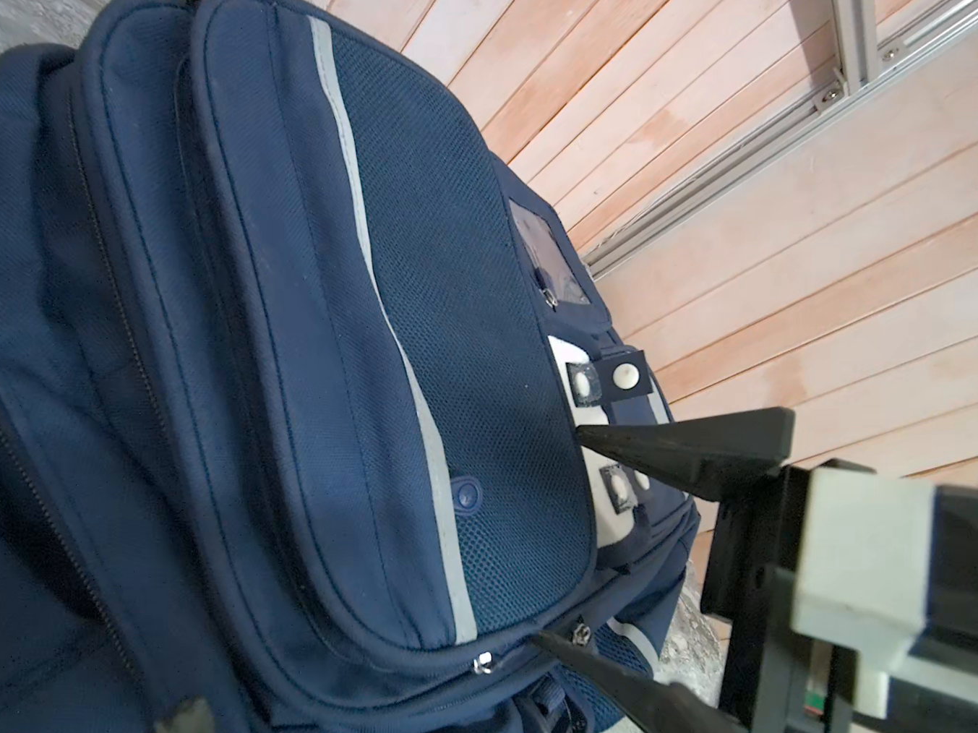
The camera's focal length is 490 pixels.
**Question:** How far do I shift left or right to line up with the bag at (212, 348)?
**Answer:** 6.1 centimeters to the left, approximately.

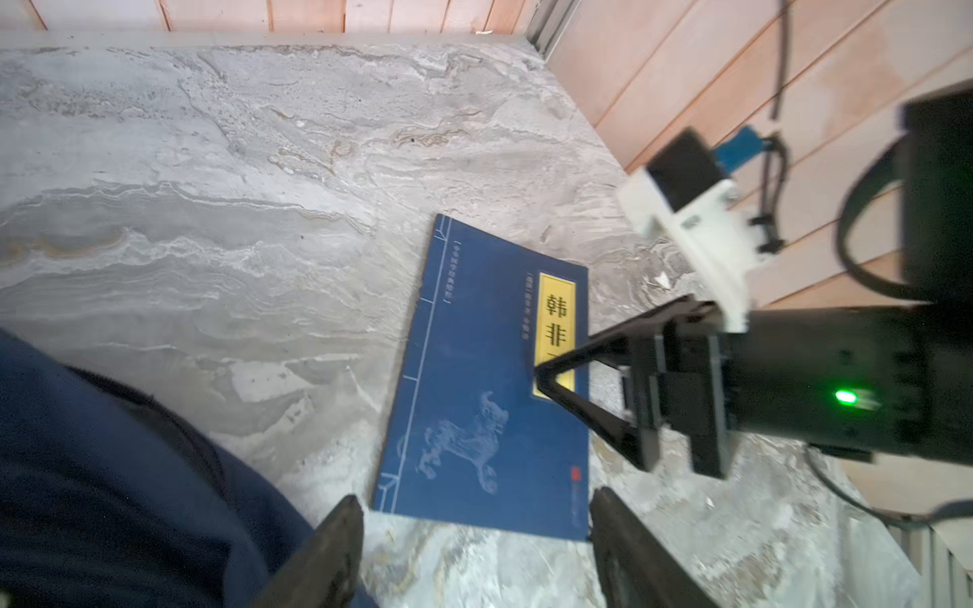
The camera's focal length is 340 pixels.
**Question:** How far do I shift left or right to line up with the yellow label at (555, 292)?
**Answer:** 6.5 centimeters to the right, approximately.

